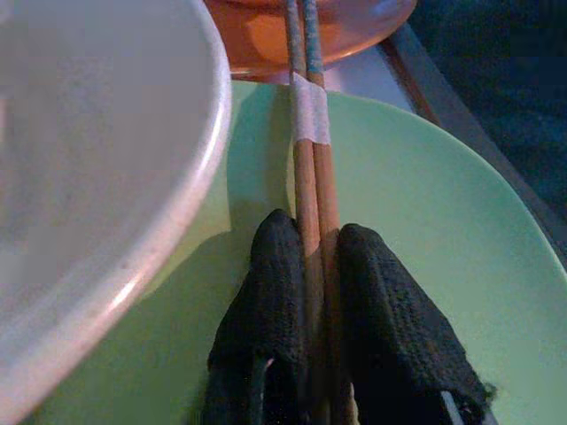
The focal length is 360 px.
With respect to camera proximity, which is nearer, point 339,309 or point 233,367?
point 233,367

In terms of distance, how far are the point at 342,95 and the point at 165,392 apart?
4.35 inches

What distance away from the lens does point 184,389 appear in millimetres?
83

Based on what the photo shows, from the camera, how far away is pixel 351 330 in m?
0.07

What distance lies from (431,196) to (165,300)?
0.290 ft

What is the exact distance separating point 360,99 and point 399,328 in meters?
0.10

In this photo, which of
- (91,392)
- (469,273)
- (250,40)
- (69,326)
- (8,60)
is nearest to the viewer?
(69,326)

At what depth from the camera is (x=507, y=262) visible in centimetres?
10.7

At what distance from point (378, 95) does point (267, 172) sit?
8.4cm

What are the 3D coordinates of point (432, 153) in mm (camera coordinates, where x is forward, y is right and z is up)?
(124, 51, 20)

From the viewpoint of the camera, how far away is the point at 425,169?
12.2 centimetres

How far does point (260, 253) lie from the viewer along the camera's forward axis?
8.0 cm

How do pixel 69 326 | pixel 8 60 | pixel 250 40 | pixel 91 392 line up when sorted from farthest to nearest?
pixel 250 40 > pixel 8 60 > pixel 91 392 > pixel 69 326

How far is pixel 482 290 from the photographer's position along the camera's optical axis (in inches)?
4.05

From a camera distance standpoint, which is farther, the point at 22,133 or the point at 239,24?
the point at 239,24

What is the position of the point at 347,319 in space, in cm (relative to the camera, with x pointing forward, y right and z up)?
(7.6, 1.3, -2.3)

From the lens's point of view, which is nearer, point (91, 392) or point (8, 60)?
point (91, 392)

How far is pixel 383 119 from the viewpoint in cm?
12.9

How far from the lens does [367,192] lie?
0.384 ft

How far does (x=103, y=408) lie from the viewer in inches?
3.11

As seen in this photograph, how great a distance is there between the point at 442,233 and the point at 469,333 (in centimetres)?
3.1

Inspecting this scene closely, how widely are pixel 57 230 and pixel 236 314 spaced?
70mm

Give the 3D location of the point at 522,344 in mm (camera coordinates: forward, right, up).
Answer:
(95, 64, -36)
